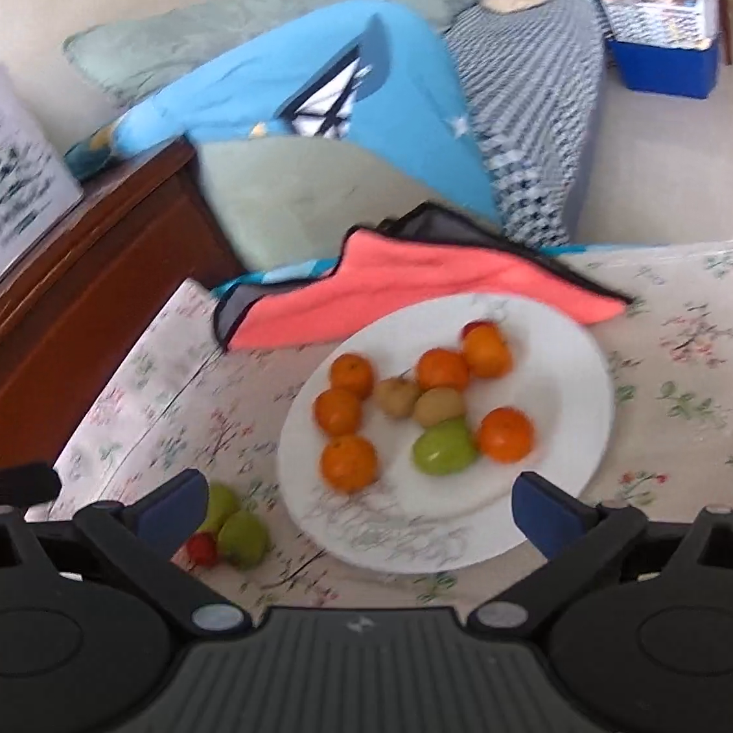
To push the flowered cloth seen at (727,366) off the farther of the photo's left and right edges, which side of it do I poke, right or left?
right
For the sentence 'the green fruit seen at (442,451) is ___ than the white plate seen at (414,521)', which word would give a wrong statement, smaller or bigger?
bigger
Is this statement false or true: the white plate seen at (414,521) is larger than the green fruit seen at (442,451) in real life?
true
